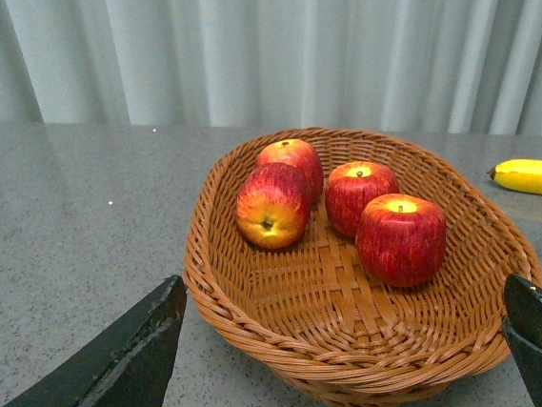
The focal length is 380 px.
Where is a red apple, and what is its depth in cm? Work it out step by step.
Pixel: (273, 195)
Edges: (273, 163), (273, 248)
Apparent size = 248 - 163 = 85 px
True size ~ 7.4 cm
Distance from the camera = focal length * true size / apparent size = 380 * 7.4 / 85 = 33.1 cm
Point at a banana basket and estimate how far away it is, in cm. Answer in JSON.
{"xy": [365, 345], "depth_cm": 25.6}
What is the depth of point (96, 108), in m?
0.697
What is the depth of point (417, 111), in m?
0.677
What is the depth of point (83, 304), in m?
0.297
